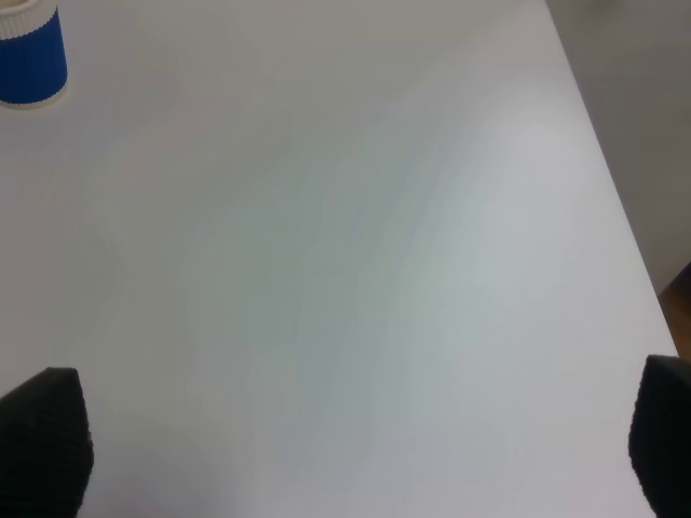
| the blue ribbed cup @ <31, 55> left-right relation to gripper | left |
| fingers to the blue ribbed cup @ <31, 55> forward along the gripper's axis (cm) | 29.7 |
